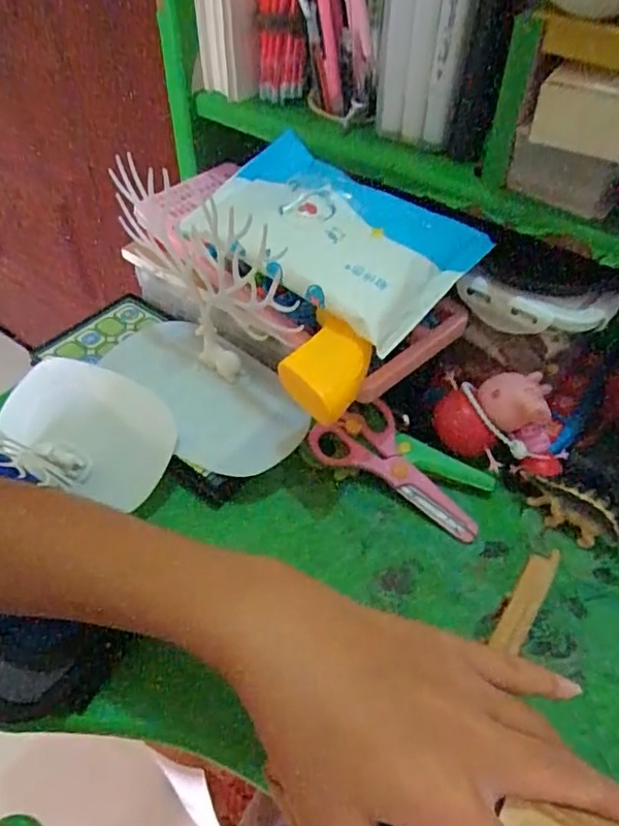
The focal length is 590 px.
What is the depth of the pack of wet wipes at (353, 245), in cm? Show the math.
Opposite edges: (248, 160), (438, 302)
True span across the line of sight ≈ 14.8 cm
Span in pixels = √((438 − 248)² + (302 − 160)²) = 237 px
Distance = focal length × true span ÷ span in pixels = 590 × 14.8 ÷ 237 = 36.8 cm
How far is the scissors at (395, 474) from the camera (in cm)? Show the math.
Opposite edges: (308, 433), (477, 528)
True span across the line of sight ≈ 12.8 cm
Span in pixels = √((477 − 308)² + (528 − 433)²) = 194 px
Distance = focal length × true span ÷ span in pixels = 590 × 12.8 ÷ 194 = 38.9 cm
